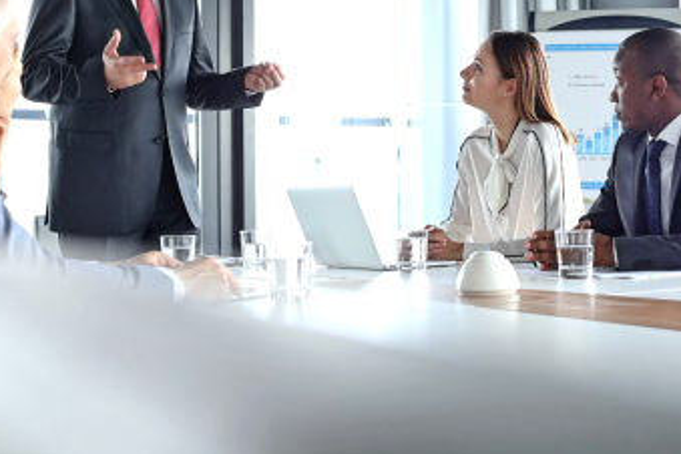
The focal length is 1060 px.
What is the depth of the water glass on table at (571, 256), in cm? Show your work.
Edges: (574, 229), (574, 278)
Physical span ≈ 9.6 cm
Apparent span = 278 - 229 = 49 px
Distance = focal length × physical span / apparent span = 1060 × 9.6 / 49 = 207.7 cm
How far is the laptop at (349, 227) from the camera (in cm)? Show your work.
Edges: (288, 189), (395, 266)
Physical span ≈ 31.2 cm
Apparent span = √((395 - 288)² + (266 - 189)²) = 132 px
Distance = focal length × physical span / apparent span = 1060 × 31.2 / 132 = 250.5 cm
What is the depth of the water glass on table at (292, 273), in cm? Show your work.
Edges: (289, 241), (289, 298)
Physical span ≈ 8.9 cm
Apparent span = 298 - 241 = 57 px
Distance = focal length × physical span / apparent span = 1060 × 8.9 / 57 = 165.5 cm
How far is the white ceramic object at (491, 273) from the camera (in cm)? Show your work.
Edges: (457, 276), (518, 276)
Physical span ≈ 9.9 cm
Apparent span = 518 - 457 = 61 px
Distance = focal length × physical span / apparent span = 1060 × 9.9 / 61 = 172.0 cm
